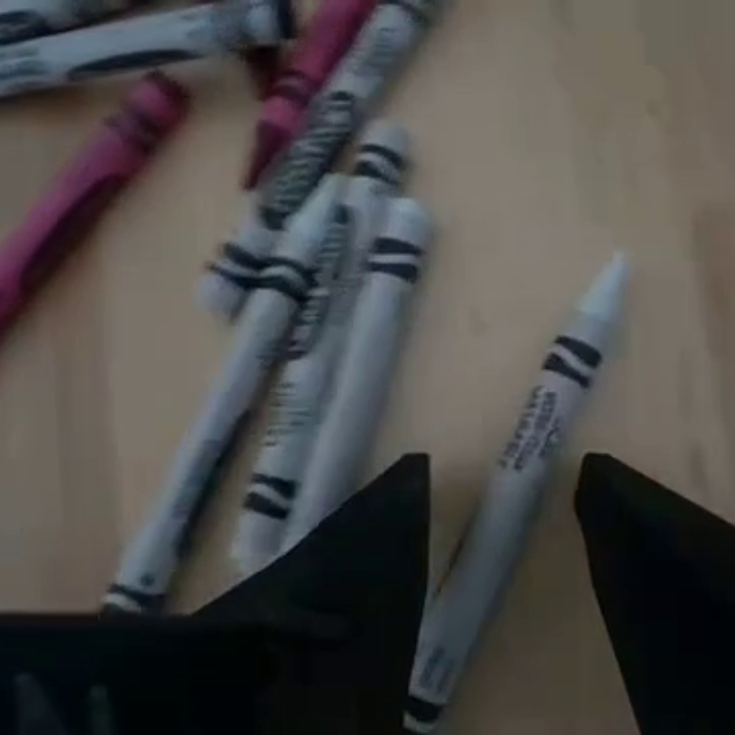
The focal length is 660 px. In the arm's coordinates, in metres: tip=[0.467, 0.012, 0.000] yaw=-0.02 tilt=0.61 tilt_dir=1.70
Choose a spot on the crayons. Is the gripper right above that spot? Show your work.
Crayons: at (535, 417)
Spot straight below the gripper: (514, 488)
Gap right in the picture ≈ 0.005 m
Gap up in the picture ≈ 0.012 m
Picture right, in the arm's axes = (cos(yaw), sin(yaw)) = (cos(-0.02), sin(-0.02)) = (1.000, -0.020)
Picture up, in the arm's axes = (-sin(yaw), cos(yaw)) = (0.020, 1.000)
Move = gap right × picture right + gap up × picture up = 0.005 × (1.000, -0.020) + 0.012 × (0.020, 1.000) = (0.005, 0.012) m
Target = tip + move = (0.467, 0.012) + (0.005, 0.012) = (0.472, 0.024) m
Distance to move = √(0.005² + 0.012²) = 0.013 m
Lined up (within 0.02 m)? 0.013 < 0.02, so yes
